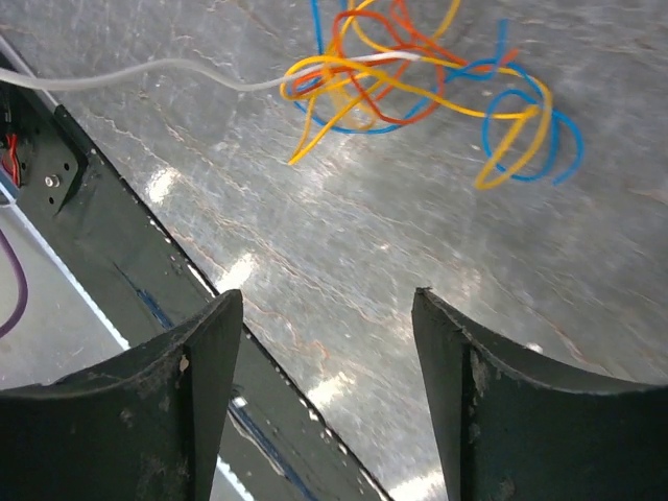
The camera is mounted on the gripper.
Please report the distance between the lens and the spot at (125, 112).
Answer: About 29.5 centimetres.
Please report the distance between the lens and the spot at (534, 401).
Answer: About 6.2 centimetres.
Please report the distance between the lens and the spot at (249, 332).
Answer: About 30.2 centimetres.
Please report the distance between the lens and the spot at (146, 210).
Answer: About 31.2 centimetres.
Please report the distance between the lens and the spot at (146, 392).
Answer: About 7.2 centimetres.
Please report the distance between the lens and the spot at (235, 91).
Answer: About 25.3 centimetres.
